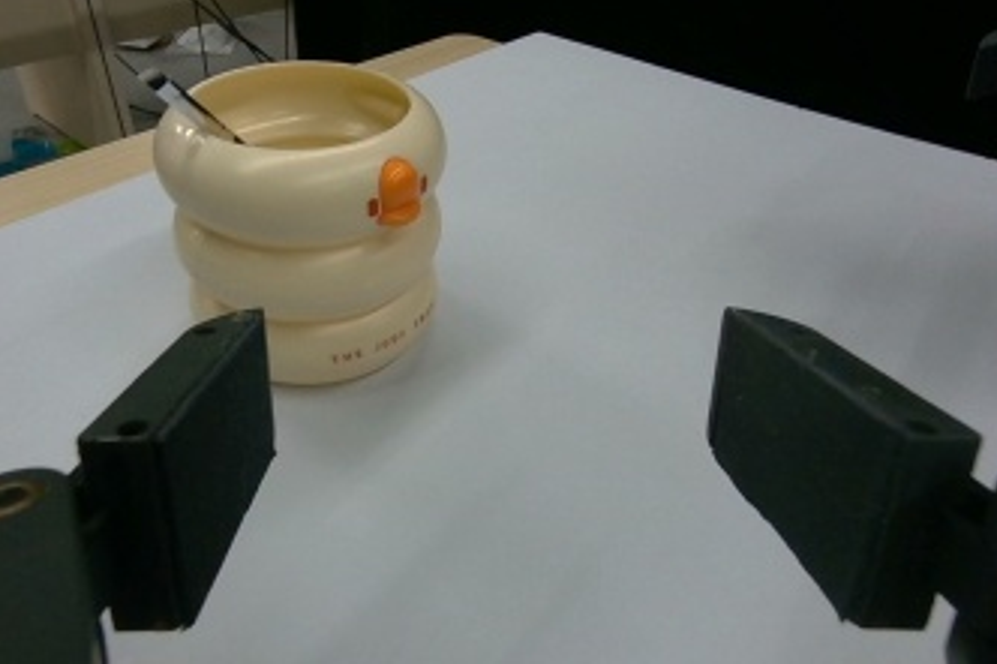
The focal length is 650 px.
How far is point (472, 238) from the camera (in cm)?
34.4
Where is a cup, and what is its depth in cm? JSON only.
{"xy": [304, 220], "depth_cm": 20.3}
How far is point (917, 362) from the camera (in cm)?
28.8
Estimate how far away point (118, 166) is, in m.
0.428
